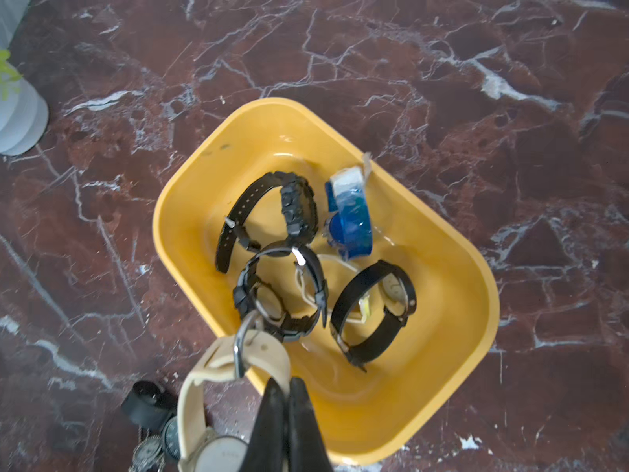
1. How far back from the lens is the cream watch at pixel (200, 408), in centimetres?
9.2 centimetres
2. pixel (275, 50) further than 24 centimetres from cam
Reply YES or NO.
YES
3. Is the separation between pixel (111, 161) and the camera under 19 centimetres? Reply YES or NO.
NO
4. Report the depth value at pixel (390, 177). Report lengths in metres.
0.200 metres
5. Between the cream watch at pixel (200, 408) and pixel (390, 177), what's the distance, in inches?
6.8 inches
